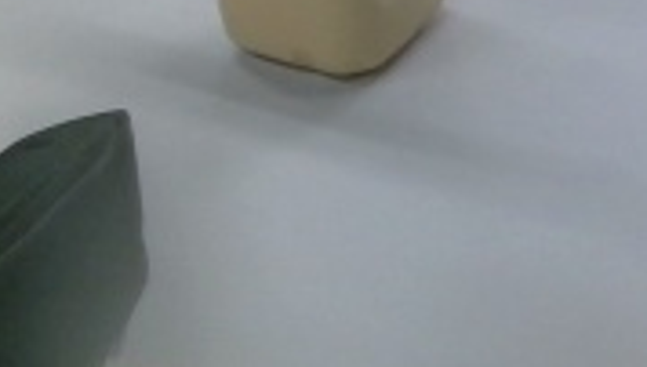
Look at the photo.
### Estimate, in the real 3D scene, the distance from the point at [525, 176] to the point at [314, 201].
Approximately 7.2 centimetres.

### For this image, determine the depth of the point at [441, 172].
Approximately 27.4 centimetres.

### The point at [608, 92] is how far from the point at [419, 172]?
Approximately 8.5 centimetres.

### How far into the scene is the point at [525, 176], counting from the camera?
Approximately 26.7 centimetres.

### Please compute the straight-line distance between the point at [441, 172] and the point at [241, 277].
Approximately 7.6 centimetres.

### Is the point at [608, 92] less than 50 centimetres out from the lens?
Yes.

### For this image, determine the depth of the point at [510, 205].
Approximately 25.7 centimetres.

